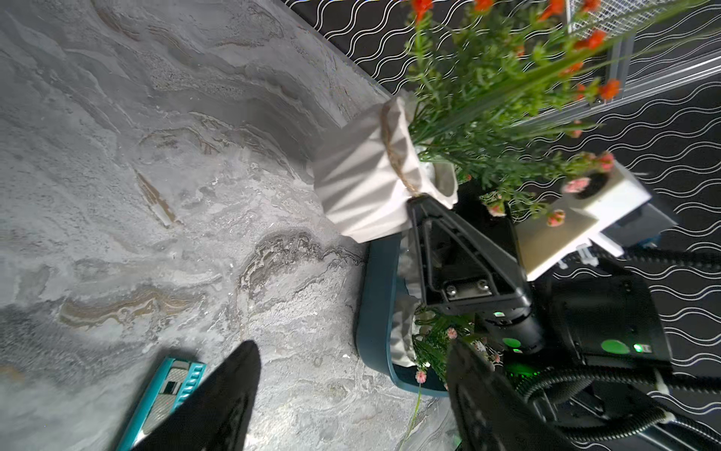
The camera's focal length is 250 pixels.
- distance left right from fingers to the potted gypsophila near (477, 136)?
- The off-center distance of the potted gypsophila near (477, 136) from the gripper centerline is 8.4 centimetres to the right.
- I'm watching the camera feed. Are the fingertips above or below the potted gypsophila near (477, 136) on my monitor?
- The fingertips appear below the potted gypsophila near (477, 136) in the shot.
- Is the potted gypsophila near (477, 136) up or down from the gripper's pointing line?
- In the gripper frame, pointing straight at the potted gypsophila near (477, 136) requires the gripper to move up.
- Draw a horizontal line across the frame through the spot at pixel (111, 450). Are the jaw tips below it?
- No.
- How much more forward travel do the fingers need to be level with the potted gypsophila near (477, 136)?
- The forward offset of the potted gypsophila near (477, 136) from the gripper's fingertips along the approach axis is 11.4 centimetres.
